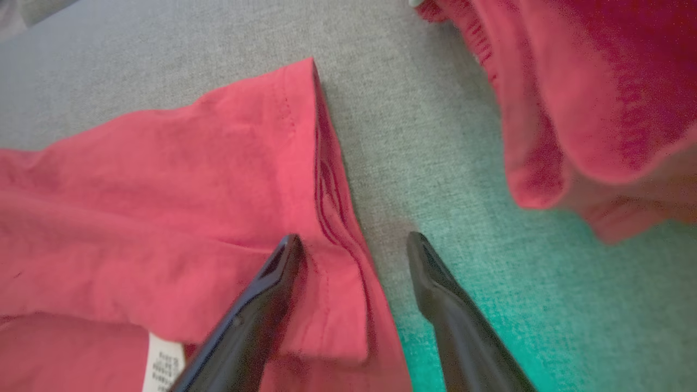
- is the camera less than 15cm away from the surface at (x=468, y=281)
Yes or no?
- yes
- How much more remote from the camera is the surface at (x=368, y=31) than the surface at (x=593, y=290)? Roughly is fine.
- 4cm
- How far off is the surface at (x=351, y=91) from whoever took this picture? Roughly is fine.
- 12cm
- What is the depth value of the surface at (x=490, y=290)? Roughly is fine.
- 9cm
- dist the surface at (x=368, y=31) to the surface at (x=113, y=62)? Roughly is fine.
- 14cm
